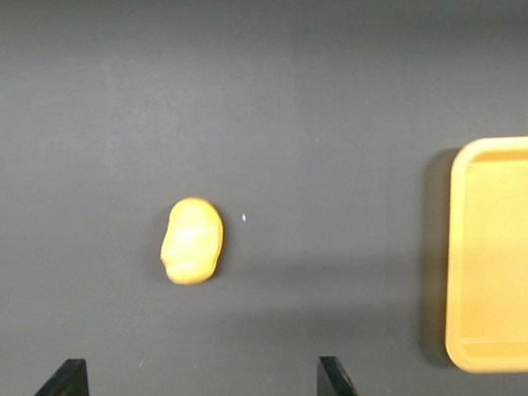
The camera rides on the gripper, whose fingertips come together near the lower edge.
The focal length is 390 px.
To line up with the tray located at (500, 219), the gripper must shift right.
Going by the hand-eye camera, the hand must shift toward the tray up.
Moving straight along its axis, the tool tip reaches the level of the tray after 29 centimetres.
